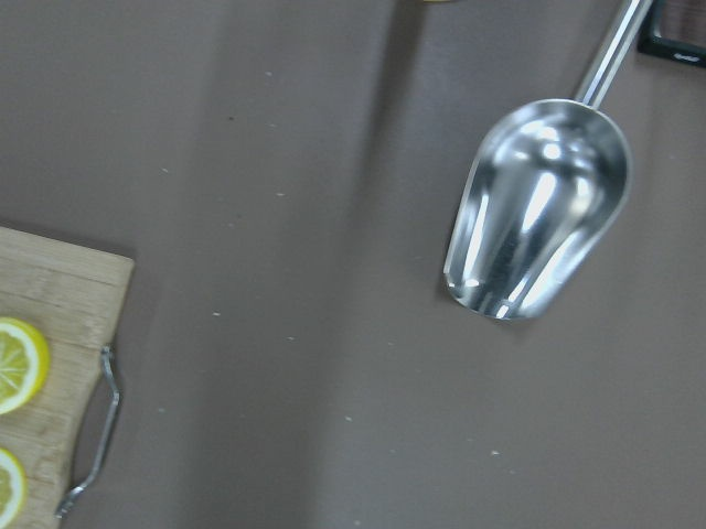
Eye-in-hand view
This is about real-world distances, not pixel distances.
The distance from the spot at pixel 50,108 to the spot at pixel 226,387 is 9.6 in.
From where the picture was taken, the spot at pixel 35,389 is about 12.9 in away.
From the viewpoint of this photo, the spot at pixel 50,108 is 14.7 in away.
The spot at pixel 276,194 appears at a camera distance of 14.5 in.
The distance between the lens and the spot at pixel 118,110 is 14.7 in.
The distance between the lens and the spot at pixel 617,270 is 14.2 in.
